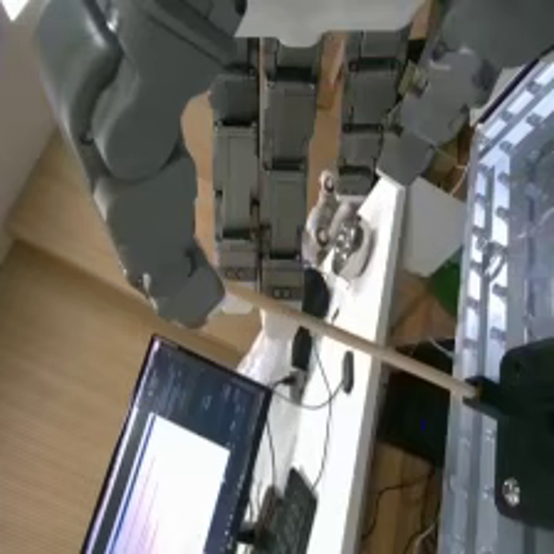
Tell me the distance between the black holder near [528, 421] and the spot at pixel [525, 80].
(A) 219 mm (B) 113 mm (C) 30 mm (D) 59 mm
Answer:
A
the depth at the black holder near [528, 421]?
(A) 163 mm (B) 348 mm (C) 76 mm
Answer:
A
what depth is the spot at pixel [90, 312] at
(A) 699 mm (B) 1289 mm (C) 4384 mm (D) 2377 mm
Answer:
D
Please tell me the depth of the spot at pixel [228, 466] as seen from the camera.
(A) 801 mm (B) 469 mm (C) 2329 mm (D) 1366 mm
Answer:
A
Are the camera and the spot at pixel [503, 359] separated by more than 400 mm?
(A) No (B) Yes
Answer:
A
Please estimate how far the spot at pixel [540, 270] lies from the spot at pixel [228, 466].
(A) 1138 mm (B) 480 mm (C) 311 mm (D) 739 mm
Answer:
D
